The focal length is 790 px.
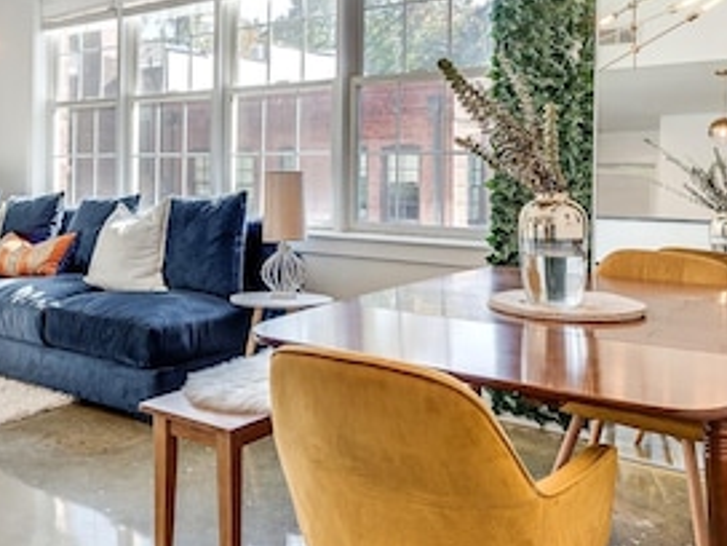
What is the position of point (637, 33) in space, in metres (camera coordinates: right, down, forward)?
(1.05, -0.95, 3.17)

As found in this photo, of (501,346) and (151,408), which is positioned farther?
(151,408)

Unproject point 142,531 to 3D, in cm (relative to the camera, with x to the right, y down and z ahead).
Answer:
(-69, 78, 251)

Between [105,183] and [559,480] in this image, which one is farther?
[105,183]

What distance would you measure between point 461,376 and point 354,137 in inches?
110

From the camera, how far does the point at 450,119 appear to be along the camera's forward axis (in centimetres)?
382

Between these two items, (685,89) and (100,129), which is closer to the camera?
(685,89)

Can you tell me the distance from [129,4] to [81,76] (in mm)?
768

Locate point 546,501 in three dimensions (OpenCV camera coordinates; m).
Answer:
(0.27, 0.34, 1.34)

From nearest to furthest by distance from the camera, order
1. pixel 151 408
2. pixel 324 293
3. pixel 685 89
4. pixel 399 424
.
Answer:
pixel 399 424 → pixel 151 408 → pixel 685 89 → pixel 324 293

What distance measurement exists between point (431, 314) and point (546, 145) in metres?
0.48

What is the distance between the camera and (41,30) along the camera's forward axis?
5270mm

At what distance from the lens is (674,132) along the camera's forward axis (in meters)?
3.20

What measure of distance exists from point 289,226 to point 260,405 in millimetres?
1589

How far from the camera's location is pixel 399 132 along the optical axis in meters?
3.96

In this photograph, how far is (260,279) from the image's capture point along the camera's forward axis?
13.3 ft

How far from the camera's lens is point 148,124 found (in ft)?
16.3

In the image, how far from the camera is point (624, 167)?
3302mm

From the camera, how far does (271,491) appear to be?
9.41 feet

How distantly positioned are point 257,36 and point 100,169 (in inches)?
64.1

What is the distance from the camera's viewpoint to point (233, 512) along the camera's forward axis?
2.11 m

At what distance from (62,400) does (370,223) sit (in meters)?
1.72

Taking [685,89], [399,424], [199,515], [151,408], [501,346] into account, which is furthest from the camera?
[685,89]
